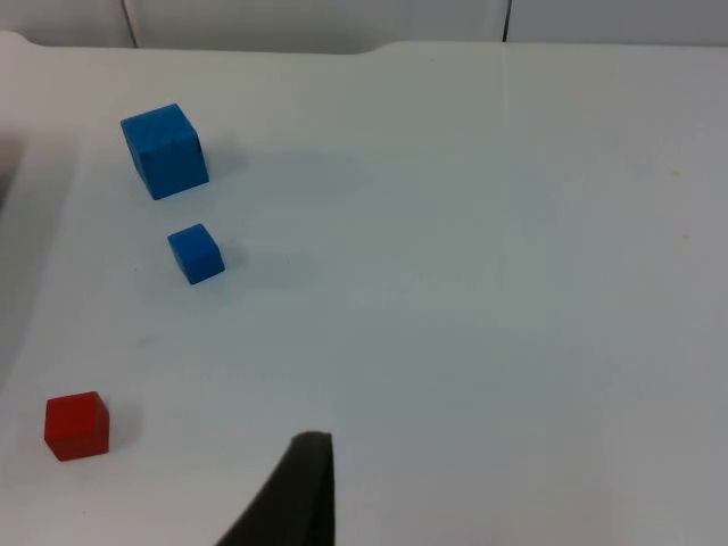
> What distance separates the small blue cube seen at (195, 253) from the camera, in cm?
50.7 cm
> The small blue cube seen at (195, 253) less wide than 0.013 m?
Nope
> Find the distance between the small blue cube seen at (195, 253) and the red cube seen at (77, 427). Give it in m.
0.150 m
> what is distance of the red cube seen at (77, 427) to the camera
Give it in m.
0.413 m
